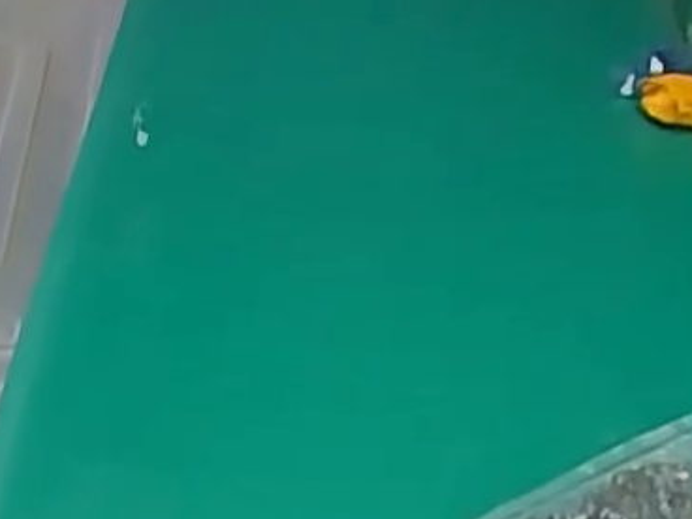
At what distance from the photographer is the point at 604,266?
2.317ft

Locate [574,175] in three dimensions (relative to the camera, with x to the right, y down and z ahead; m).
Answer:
(0.128, -0.048, 0.674)

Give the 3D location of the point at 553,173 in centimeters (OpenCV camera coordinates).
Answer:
(11.8, -5.0, 68.2)

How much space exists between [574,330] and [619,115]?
16.9cm

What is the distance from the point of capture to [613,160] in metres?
0.65

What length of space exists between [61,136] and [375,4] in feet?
2.16

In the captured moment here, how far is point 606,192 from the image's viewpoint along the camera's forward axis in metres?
0.67

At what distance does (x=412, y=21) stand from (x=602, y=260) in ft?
0.61

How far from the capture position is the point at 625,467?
406mm

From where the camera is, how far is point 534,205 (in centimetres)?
70.2

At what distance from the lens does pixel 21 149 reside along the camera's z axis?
1357 mm

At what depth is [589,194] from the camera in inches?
26.59

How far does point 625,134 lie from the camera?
24.89 inches

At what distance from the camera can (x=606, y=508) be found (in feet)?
1.27

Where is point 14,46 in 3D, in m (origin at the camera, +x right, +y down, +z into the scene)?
(-0.356, -0.229, 1.205)
